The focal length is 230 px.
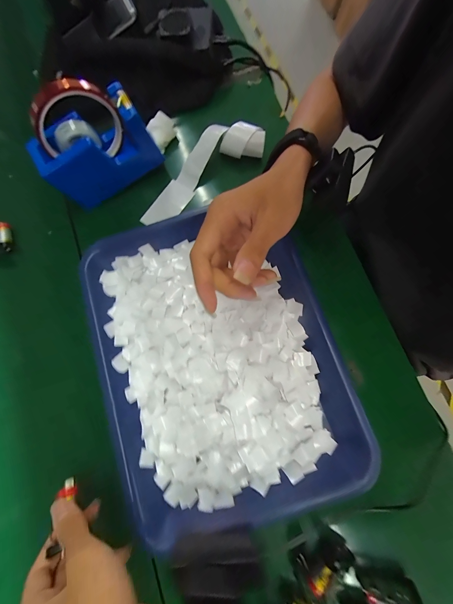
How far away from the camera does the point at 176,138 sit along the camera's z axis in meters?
0.347

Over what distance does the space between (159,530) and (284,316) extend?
250mm

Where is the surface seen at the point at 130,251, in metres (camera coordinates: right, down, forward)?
(-0.122, -0.065, 0.296)

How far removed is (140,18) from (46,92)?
221 millimetres

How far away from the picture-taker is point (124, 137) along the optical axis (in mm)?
283

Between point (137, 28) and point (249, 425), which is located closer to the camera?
point (249, 425)

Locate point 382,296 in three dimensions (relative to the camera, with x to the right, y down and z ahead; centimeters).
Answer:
(19.4, -0.7, 28.9)

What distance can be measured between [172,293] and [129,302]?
0.054 m

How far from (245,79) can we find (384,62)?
235 mm

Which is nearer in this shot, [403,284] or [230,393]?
[230,393]

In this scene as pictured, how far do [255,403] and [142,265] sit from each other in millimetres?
213

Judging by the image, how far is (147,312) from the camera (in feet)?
0.917

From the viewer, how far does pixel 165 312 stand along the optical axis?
0.278 metres

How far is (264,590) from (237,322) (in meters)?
0.269

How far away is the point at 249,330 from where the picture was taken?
0.269 meters

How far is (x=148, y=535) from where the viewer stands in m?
0.224

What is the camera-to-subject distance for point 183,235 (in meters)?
0.296

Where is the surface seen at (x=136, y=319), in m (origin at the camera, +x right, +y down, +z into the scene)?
(-0.108, 0.021, 0.281)

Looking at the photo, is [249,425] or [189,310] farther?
[189,310]

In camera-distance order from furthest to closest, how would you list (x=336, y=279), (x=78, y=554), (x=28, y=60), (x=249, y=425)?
(x=28, y=60), (x=336, y=279), (x=249, y=425), (x=78, y=554)

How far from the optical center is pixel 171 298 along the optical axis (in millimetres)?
285

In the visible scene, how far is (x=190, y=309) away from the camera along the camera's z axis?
27.7 cm

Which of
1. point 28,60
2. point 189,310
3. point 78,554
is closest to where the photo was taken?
point 78,554
